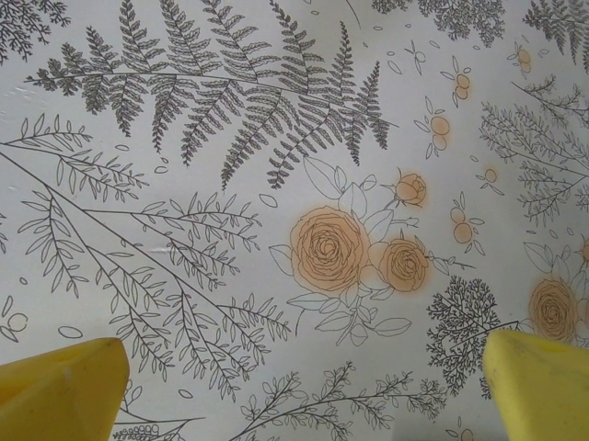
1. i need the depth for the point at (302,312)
approx. 15.7 cm
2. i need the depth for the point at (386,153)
approx. 18.5 cm
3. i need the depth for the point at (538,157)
approx. 22.5 cm
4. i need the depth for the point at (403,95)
approx. 19.6 cm
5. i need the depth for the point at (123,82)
approx. 14.7 cm
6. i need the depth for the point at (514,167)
approx. 21.6 cm
